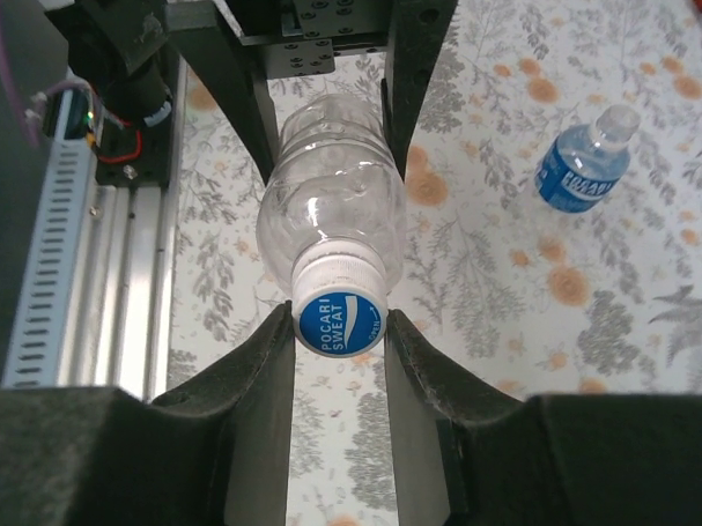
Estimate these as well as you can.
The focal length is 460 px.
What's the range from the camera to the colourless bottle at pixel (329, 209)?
158 mm

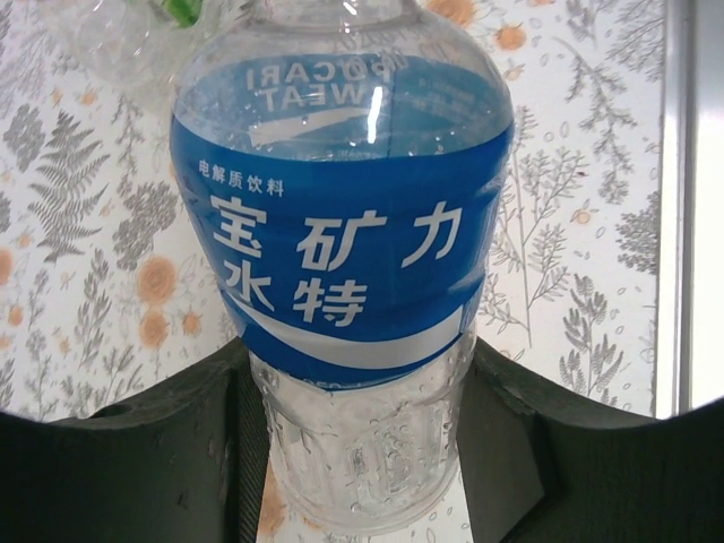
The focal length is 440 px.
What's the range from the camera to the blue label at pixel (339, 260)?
64 mm

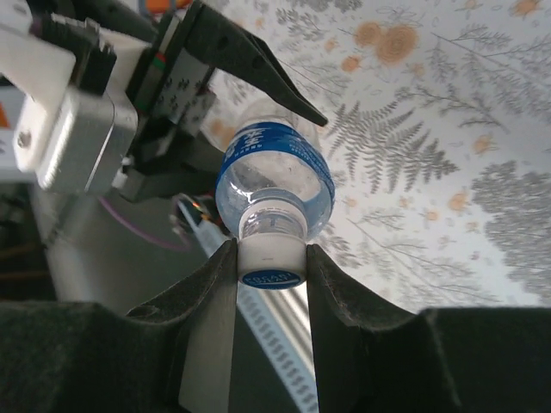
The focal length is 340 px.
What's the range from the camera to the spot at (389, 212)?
368 mm

